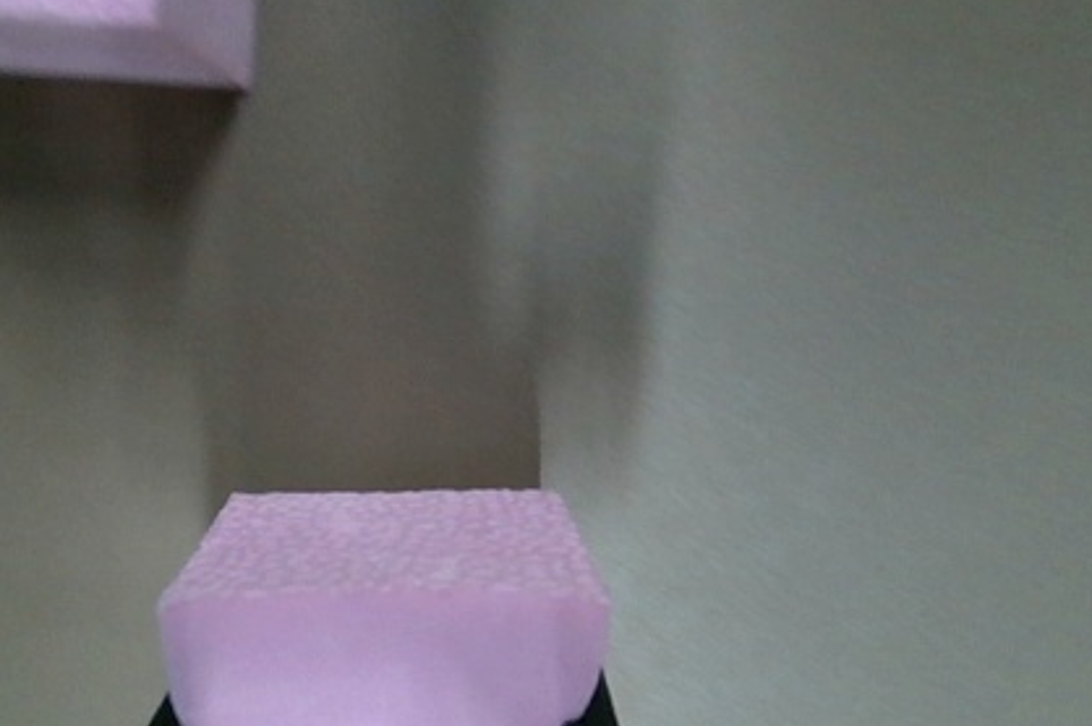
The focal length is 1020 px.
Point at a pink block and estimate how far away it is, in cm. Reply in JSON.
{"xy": [382, 656], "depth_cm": 13.0}
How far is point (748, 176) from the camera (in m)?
0.195
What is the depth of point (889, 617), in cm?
20.6
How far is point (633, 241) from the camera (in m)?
0.197
